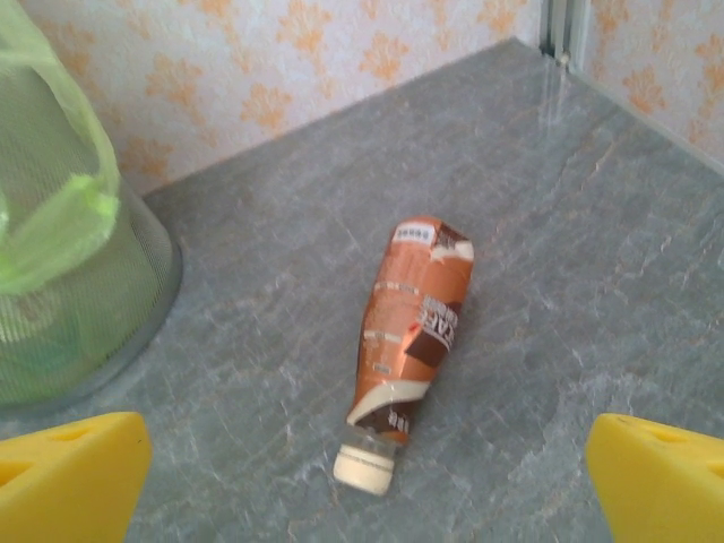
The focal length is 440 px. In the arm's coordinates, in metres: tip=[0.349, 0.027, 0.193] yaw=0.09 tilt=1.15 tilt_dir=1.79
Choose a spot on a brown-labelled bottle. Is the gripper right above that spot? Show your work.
Brown-labelled bottle: at (410, 324)
Spot straight below the gripper: below the image
Error right in the image ≈ -0.011 m
Error up in the image ≈ 0.103 m
Image right, in the arm's axes = (cos(yaw), sin(yaw)) = (cos(0.09), sin(0.09)) = (0.996, 0.090)
Image up, in the arm's axes = (-sin(yaw), cos(yaw)) = (-0.090, 0.996)
Move = error right × image right + error up × image up = -0.011 × (0.996, 0.090) + 0.103 × (-0.090, 0.996) = (-0.020, 0.102) m
Target = tip + move = (0.349, 0.027) + (-0.020, 0.102) = (0.329, 0.129) m
Distance to move = √((-0.020)² + 0.102²) = 0.104 m
Lined up (within 0.02 m)? 0.104 ≥ 0.02, so no
